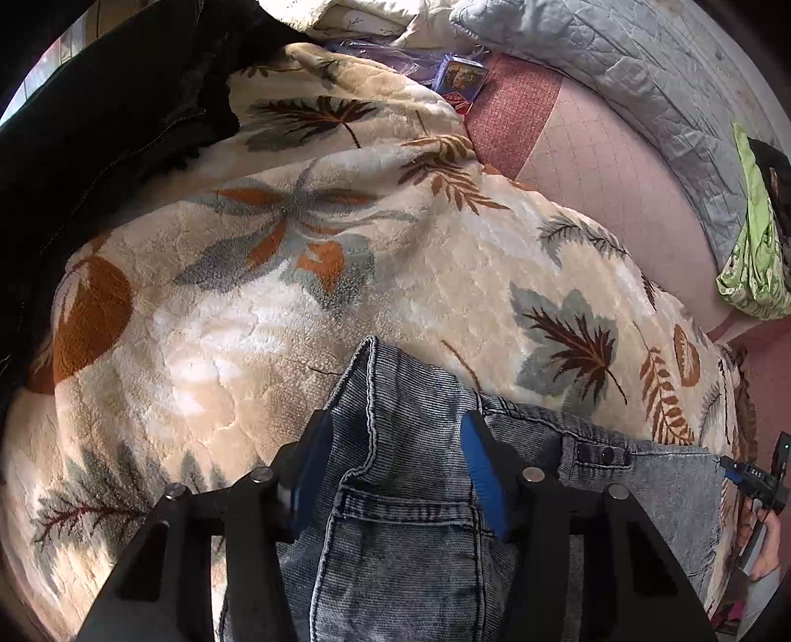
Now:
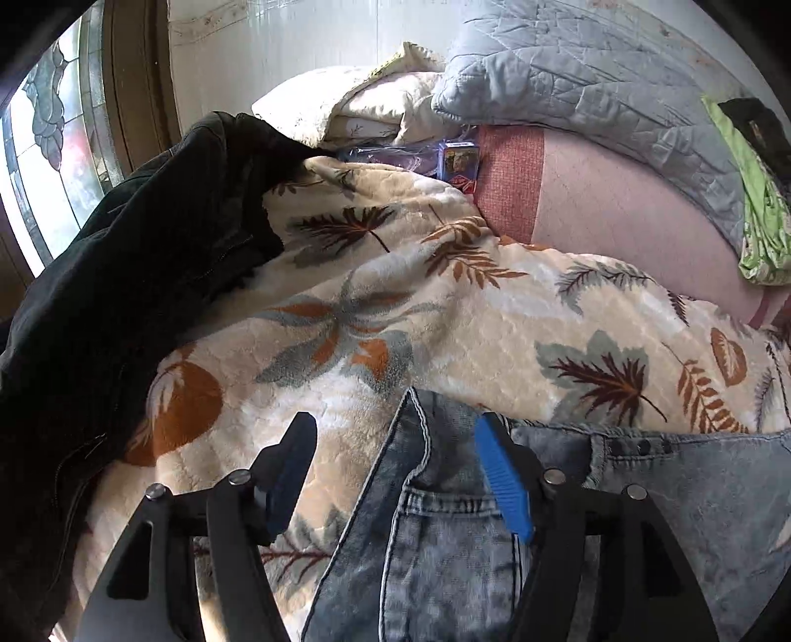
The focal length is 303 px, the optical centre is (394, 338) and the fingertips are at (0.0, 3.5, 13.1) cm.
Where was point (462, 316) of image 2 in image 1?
[436, 235]
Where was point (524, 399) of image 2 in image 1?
[493, 344]
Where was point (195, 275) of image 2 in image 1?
[132, 151]
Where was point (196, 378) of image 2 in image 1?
[105, 277]
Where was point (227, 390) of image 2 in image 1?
[139, 293]
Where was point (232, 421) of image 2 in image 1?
[141, 334]
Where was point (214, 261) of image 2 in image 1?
[156, 135]
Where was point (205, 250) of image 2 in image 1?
[151, 124]
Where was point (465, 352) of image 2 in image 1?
[434, 276]
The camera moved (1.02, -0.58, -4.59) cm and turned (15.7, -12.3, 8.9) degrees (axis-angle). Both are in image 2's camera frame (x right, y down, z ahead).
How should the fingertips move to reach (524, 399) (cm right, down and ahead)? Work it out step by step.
Same point in image 1: (493, 344)
Lens distortion: too large to triangulate
Depth by eye: about 22.1 cm
Right of the camera: about 10.3 cm
Down from the camera: about 4.8 cm
From the fingertips = (right, down, depth) - fingertips = (10.3, 4.8, 22.1) - (0.0, 3.5, 13.1) = (10.3, 1.3, 9.0) cm
Would closing now pinch that exact spot? no
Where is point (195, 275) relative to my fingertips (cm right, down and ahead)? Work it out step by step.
Same point in image 1: (132, 151)
Lens distortion: too large to triangulate
Depth by eye: about 24.4 cm
Right of the camera: about -19.3 cm
Down from the camera: about -6.1 cm
From the fingertips = (right, down, depth) - fingertips = (-19.3, -6.1, 24.4) - (0.0, 3.5, 13.1) = (-19.3, -9.6, 11.3) cm
Would closing now pinch that exact spot? no
